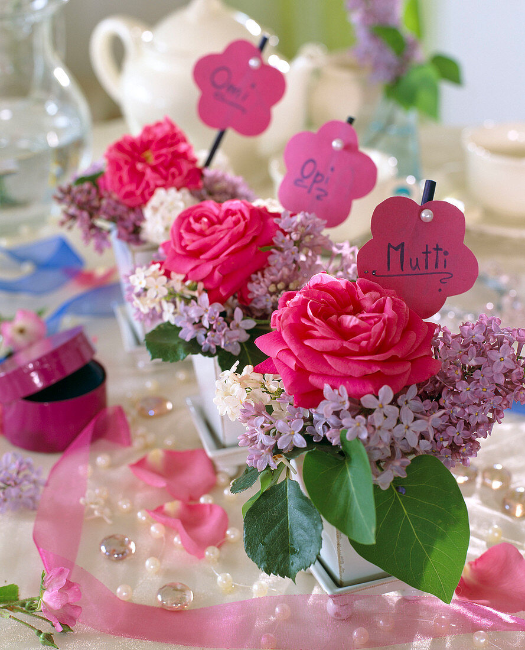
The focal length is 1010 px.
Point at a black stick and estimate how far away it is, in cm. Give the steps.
Pixel: (224, 130)
Endpoints: (205, 166), (265, 33)
Apparent size = √((265 - 205)² + (166 - 33)²) = 146 px
Real size ≈ 9.6 cm
Distance from the camera = focal length · real size / apparent size = 1010 · 9.6 / 146 = 66.4 cm
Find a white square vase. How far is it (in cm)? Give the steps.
Pixel: (208, 408)
Endpoints: (198, 354), (230, 447)
Apparent size = √((230 - 198)² + (447 - 354)²) = 98 px
Real size ≈ 5.5 cm
Distance from the camera = focal length · real size / apparent size = 1010 · 5.5 / 98 = 56.7 cm
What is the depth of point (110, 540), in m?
0.526
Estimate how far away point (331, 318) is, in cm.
43.5
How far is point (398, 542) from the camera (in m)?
0.441
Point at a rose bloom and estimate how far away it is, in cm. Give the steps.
Pixel: (346, 340)
Endpoints: (257, 339), (429, 342)
Apparent size = √((429 - 257)² + (342 - 339)²) = 172 px
Real size ≈ 7.4 cm
Distance from the camera = focal length · real size / apparent size = 1010 · 7.4 / 172 = 43.5 cm
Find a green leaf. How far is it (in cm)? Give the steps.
Pixel: (421, 529)
Endpoints: (420, 456), (423, 590)
Apparent size = √((423 - 420)² + (590 - 456)²) = 134 px
Real size ≈ 5.9 cm
Distance from the camera = focal length · real size / apparent size = 1010 · 5.9 / 134 = 44.5 cm
